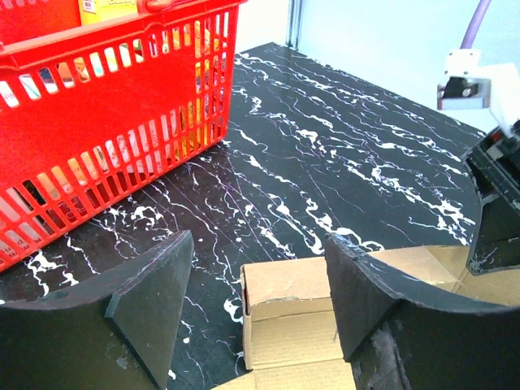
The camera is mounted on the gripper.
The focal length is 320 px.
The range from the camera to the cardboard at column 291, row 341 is 324 mm.
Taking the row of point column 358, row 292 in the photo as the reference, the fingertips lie above it.
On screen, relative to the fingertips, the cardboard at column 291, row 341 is lower.
